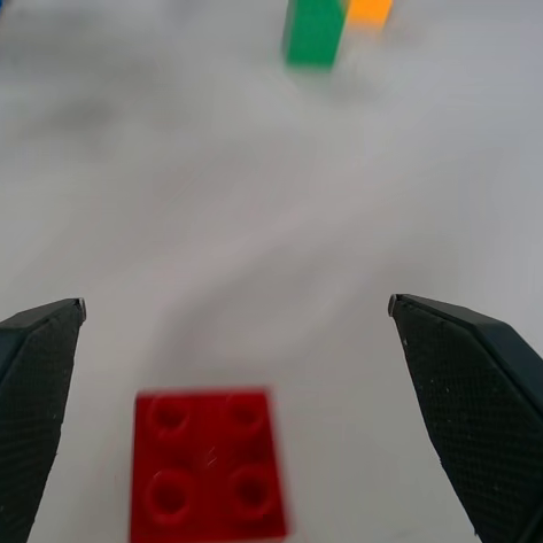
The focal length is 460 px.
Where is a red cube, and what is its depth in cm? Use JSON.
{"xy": [209, 465], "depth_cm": 10.2}
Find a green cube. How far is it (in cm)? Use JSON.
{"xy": [315, 30], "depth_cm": 28.6}
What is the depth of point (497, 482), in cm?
6.7
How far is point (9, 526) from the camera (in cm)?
6.4
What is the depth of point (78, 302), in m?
0.098
